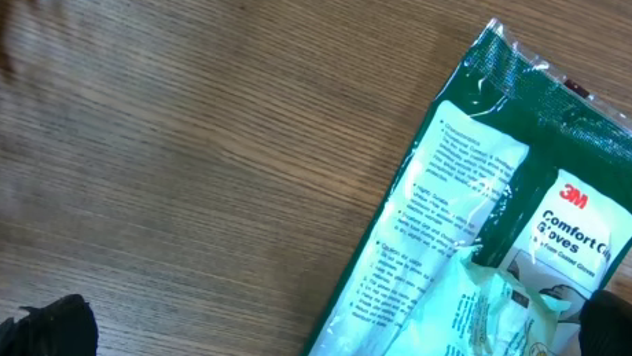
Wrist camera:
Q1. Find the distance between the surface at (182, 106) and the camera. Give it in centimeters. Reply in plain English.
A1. It's about 22.4 cm away.

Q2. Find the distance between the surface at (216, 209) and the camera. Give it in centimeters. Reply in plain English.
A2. It's about 22.9 cm away.

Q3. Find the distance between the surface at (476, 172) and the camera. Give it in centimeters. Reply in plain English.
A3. It's about 22.0 cm away.

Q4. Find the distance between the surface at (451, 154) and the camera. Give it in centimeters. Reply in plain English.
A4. It's about 21.9 cm away.

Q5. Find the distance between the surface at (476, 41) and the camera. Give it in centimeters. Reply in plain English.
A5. It's about 21.7 cm away.

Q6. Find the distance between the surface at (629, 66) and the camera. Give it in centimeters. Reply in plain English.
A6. It's about 23.5 cm away.

